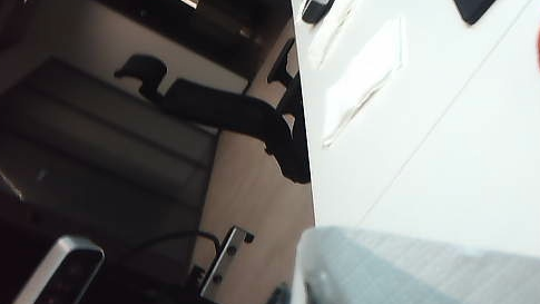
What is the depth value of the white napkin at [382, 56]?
Approximately 746 millimeters
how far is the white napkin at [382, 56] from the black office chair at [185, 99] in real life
Approximately 1317 millimeters
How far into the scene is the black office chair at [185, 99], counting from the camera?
Approximately 1889 millimeters
